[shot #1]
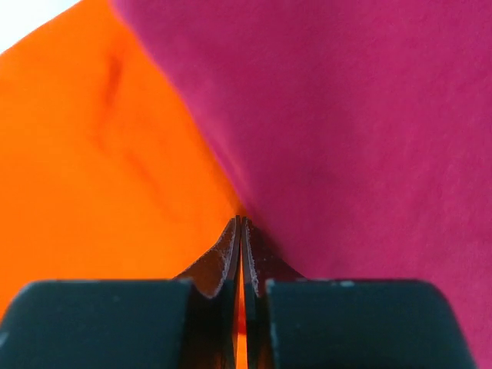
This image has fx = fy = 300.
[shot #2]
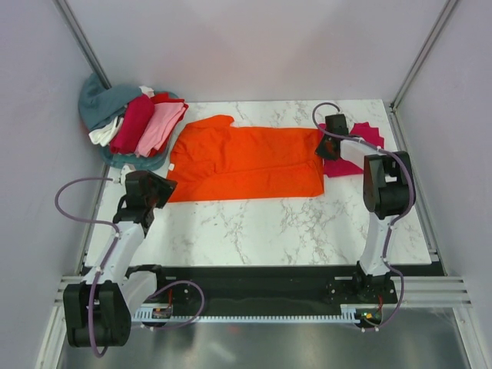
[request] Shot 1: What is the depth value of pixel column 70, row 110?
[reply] 15.2 centimetres
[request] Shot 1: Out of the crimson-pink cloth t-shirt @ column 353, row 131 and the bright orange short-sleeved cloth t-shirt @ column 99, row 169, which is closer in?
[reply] the crimson-pink cloth t-shirt
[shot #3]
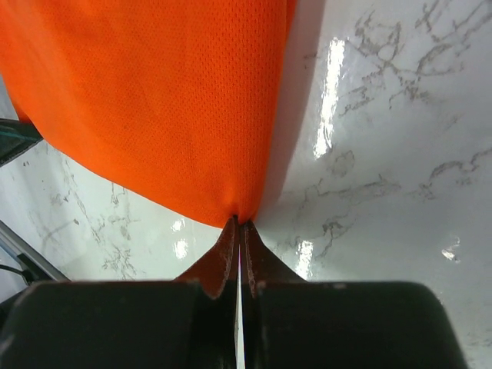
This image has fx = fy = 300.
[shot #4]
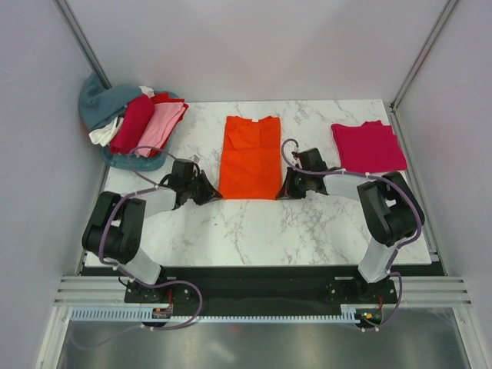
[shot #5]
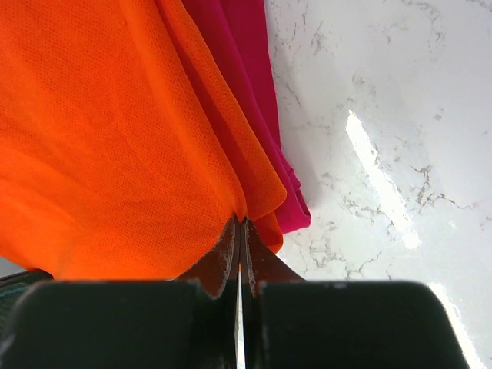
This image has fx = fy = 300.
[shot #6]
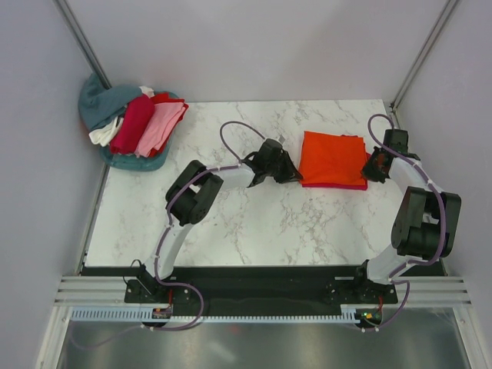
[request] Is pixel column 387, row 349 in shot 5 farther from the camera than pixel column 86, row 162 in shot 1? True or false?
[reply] false
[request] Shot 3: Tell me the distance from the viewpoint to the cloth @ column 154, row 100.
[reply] 14.1 centimetres
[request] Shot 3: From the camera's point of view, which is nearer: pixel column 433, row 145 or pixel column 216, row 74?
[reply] pixel column 433, row 145
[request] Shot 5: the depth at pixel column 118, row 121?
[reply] 16.8 centimetres
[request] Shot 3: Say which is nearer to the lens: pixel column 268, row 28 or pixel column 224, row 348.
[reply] pixel column 224, row 348
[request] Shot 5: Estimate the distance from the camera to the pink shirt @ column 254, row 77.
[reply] 16.8 centimetres
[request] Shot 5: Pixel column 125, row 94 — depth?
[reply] 16.4 centimetres
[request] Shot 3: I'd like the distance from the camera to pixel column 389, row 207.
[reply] 10.8 centimetres
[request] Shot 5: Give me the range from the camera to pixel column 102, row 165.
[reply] 17.9 centimetres
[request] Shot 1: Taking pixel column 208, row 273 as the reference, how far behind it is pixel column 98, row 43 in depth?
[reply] 5.8 centimetres
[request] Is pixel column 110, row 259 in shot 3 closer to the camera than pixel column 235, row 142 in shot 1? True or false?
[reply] false
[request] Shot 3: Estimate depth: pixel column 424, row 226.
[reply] 10.3 centimetres
